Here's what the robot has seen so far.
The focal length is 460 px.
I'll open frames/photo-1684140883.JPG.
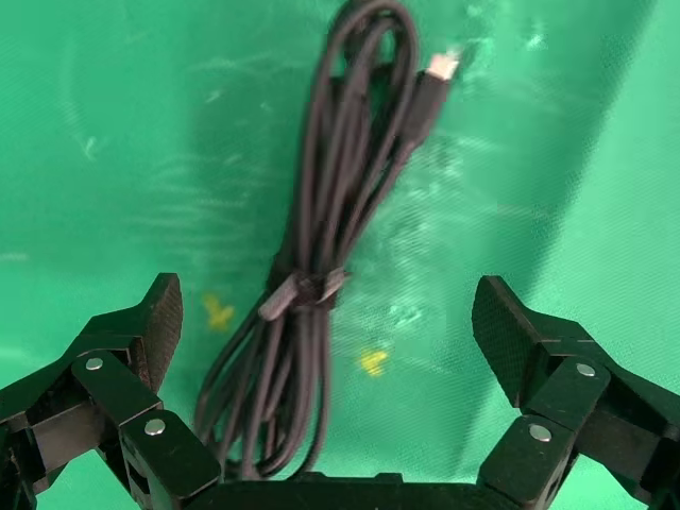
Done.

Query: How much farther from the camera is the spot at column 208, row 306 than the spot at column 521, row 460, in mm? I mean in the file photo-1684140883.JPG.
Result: 100
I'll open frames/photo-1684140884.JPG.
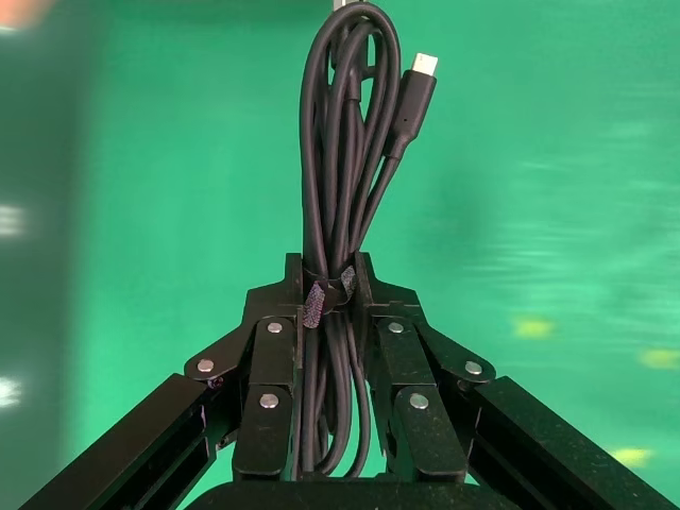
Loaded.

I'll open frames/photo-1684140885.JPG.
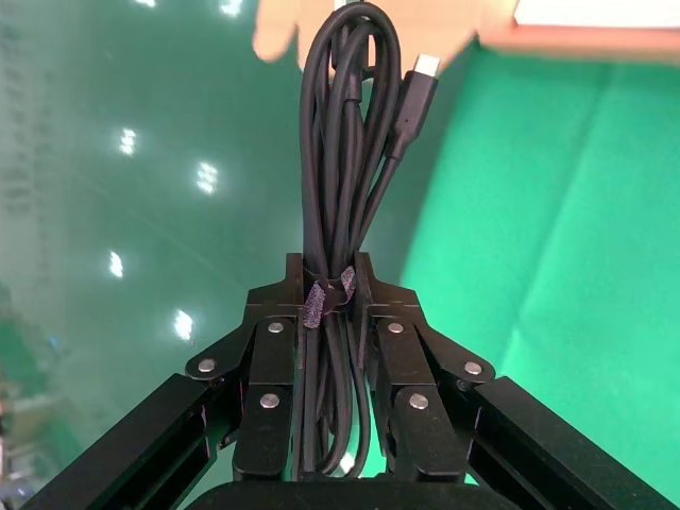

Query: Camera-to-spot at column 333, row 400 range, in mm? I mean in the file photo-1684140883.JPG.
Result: 192
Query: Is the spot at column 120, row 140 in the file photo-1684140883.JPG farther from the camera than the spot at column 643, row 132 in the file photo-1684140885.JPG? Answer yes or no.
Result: No
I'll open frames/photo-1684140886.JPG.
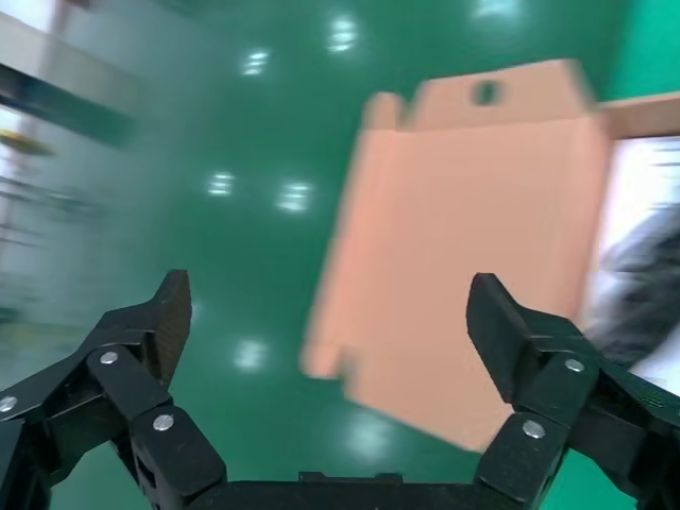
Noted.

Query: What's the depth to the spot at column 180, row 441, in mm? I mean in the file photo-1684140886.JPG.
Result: 81
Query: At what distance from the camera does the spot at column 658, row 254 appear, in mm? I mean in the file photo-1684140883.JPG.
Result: 183
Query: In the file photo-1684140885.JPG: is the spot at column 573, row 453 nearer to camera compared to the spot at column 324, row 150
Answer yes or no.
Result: Yes
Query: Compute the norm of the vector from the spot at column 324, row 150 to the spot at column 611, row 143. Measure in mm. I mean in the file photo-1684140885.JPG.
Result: 303
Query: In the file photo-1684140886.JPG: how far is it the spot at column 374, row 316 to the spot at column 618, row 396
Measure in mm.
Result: 332
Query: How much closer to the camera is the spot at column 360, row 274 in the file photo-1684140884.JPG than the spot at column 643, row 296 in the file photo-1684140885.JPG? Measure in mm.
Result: 211
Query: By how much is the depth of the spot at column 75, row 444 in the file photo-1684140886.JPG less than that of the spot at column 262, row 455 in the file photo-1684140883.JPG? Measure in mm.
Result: 80
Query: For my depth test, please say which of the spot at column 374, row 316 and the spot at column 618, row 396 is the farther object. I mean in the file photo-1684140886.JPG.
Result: spot at column 374, row 316
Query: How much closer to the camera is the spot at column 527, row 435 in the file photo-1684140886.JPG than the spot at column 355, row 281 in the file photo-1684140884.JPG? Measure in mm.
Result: 65
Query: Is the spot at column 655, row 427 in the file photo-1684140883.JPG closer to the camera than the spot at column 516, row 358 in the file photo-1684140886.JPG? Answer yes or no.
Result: Yes
